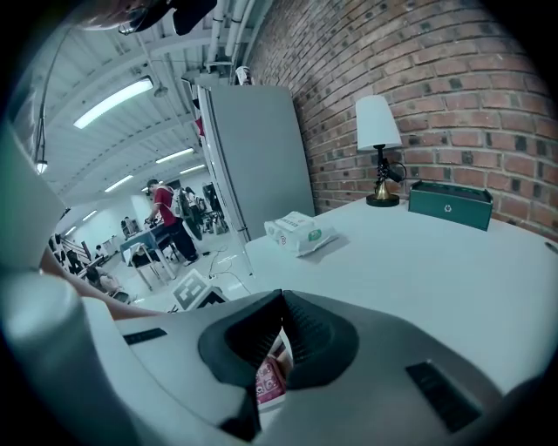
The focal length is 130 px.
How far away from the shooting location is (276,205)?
0.799 m

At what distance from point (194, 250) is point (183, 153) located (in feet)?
10.388

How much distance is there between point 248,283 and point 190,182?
4113 millimetres

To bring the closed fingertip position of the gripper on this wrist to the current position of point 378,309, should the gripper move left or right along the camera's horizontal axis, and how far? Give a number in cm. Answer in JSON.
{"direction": "right", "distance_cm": 13.2}

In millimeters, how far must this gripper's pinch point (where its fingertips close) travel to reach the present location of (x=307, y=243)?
165

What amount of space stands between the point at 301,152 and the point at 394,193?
0.599m

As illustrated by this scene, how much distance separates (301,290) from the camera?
19.6 centimetres

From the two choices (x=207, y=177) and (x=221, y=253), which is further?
(x=207, y=177)

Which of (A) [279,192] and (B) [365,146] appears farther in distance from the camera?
(A) [279,192]

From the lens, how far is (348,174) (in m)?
0.656

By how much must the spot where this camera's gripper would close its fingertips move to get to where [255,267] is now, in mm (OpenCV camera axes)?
(-50, 46, 173)

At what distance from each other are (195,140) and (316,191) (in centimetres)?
427.1

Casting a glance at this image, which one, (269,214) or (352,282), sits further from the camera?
(269,214)

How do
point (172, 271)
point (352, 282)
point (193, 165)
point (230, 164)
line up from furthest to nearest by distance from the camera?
point (193, 165) → point (172, 271) → point (230, 164) → point (352, 282)

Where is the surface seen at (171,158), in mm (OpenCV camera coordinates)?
(-3349, -1980, 3078)

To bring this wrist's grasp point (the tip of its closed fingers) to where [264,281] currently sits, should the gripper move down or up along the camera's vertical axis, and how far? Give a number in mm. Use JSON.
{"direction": "down", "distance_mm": 57}

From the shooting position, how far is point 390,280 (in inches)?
6.28

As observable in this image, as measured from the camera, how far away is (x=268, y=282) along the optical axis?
229 millimetres

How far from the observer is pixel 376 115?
12.25 inches

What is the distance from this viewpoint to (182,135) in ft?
9.457

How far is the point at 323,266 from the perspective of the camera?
23.3 cm

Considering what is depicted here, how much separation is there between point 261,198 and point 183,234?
1.961 meters

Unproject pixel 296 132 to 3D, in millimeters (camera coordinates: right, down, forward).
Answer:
(99, -586, 755)

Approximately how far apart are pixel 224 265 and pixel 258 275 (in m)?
1.733

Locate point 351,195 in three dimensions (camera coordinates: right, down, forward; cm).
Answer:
(39.7, -15.6, 68.7)

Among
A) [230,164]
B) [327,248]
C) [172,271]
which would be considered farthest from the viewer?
[172,271]

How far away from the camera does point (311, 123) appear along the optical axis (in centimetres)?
72.8
